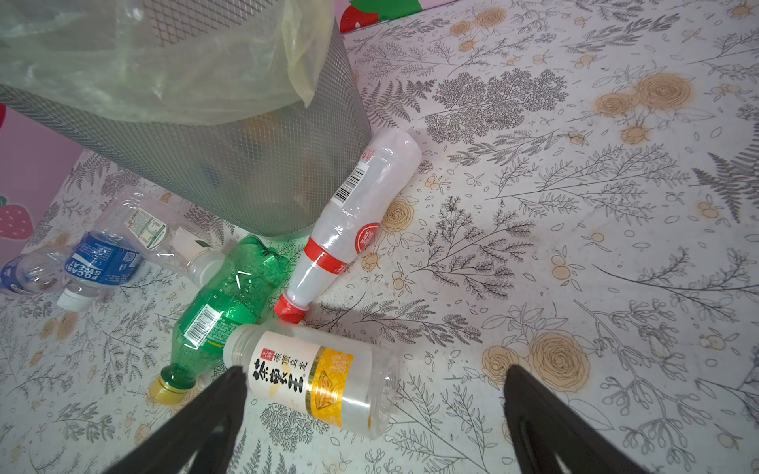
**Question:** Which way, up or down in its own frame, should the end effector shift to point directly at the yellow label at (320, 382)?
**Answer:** It's down in the gripper's frame.

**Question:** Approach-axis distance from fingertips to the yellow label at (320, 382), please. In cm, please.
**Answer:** That'd be 6.4 cm.

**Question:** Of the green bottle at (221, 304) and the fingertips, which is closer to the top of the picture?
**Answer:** The green bottle at (221, 304) is nearer the top of the picture than the fingertips.

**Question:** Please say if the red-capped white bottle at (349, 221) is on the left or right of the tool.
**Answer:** Easy: left.

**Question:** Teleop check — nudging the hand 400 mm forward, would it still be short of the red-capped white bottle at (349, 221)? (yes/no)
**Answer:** No.

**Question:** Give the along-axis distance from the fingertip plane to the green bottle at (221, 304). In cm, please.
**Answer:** 13.2 cm more.

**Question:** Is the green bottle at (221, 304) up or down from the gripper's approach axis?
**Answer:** Move down.

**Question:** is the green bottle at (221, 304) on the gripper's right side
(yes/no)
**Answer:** No.

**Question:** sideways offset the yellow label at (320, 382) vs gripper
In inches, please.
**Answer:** Should be 1.5 in left.

